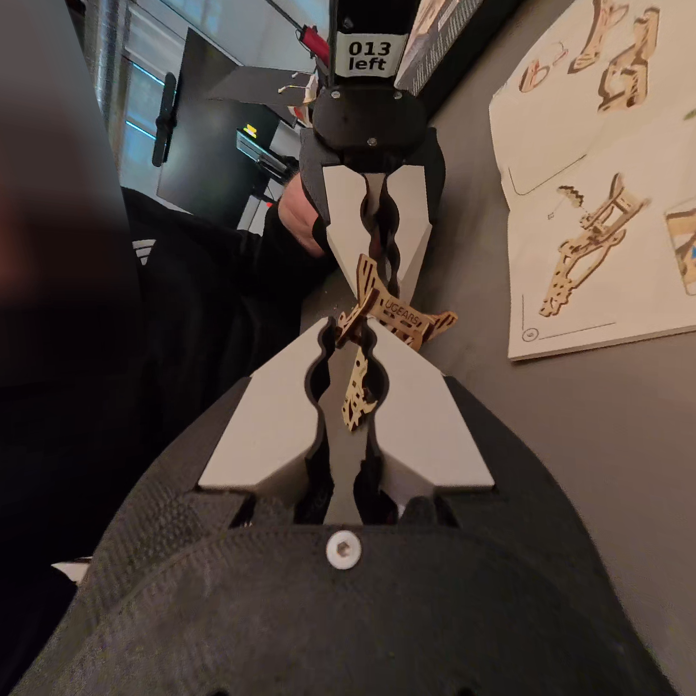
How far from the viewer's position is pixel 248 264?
407 mm

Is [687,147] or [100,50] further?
[100,50]

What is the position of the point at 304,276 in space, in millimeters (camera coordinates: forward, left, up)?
(397, 59, 98)

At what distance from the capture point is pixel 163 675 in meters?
0.04

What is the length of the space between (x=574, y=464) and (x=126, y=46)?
18.490 ft

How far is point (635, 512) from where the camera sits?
0.08 meters

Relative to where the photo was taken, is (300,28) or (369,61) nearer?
(369,61)

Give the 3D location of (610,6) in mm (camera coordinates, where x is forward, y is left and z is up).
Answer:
(125, -113, 146)

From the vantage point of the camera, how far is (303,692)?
3.6cm

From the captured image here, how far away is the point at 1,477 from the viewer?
0.718 feet

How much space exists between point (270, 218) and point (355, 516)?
0.30m

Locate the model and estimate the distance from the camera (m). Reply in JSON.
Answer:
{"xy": [399, 316], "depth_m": 0.135}

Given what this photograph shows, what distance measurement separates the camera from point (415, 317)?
13.7cm

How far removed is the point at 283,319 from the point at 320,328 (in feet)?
1.08

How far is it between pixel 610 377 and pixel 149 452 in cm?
35.4

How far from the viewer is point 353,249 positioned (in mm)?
167

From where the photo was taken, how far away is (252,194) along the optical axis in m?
3.63

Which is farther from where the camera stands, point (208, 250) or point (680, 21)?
point (208, 250)
